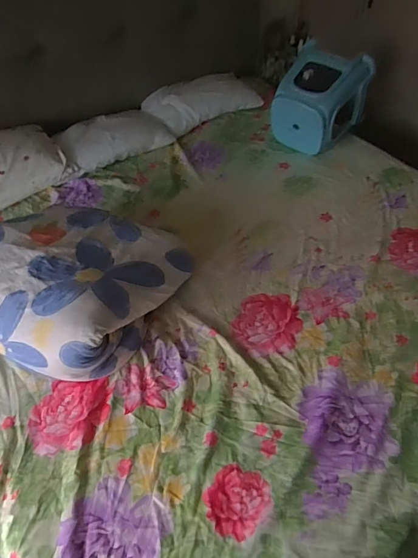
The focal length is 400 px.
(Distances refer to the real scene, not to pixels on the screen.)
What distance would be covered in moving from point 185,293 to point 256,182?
0.62m

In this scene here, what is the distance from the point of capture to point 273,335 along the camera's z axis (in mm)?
1117

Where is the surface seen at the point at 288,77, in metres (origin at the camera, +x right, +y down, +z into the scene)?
(0.305, -0.776, 1.538)

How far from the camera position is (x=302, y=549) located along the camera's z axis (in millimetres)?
784

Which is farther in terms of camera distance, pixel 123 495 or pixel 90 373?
pixel 90 373

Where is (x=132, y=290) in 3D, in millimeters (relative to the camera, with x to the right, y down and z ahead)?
(-196, 29, 1020)

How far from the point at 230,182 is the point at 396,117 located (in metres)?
1.11

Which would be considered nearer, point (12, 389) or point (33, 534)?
point (33, 534)

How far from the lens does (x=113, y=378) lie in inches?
41.41

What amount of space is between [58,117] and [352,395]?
177.1 centimetres

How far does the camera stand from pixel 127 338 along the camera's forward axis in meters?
1.11

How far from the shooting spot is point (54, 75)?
1794 millimetres

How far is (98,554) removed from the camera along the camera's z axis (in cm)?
80.8

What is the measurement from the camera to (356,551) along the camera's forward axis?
77.7 centimetres

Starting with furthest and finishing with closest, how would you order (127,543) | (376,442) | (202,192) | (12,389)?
(202,192) > (12,389) > (376,442) > (127,543)

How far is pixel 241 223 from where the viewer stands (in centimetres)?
142.0

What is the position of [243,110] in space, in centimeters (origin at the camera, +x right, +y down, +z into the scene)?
(15.8, -77.4, 184.0)

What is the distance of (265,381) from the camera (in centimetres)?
102.9

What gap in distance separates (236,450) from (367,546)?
312 mm

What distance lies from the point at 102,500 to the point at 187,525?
0.19 m

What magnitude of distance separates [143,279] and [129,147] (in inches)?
32.79

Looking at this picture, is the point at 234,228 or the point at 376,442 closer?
the point at 376,442

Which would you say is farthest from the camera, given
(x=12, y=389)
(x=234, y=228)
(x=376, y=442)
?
(x=234, y=228)
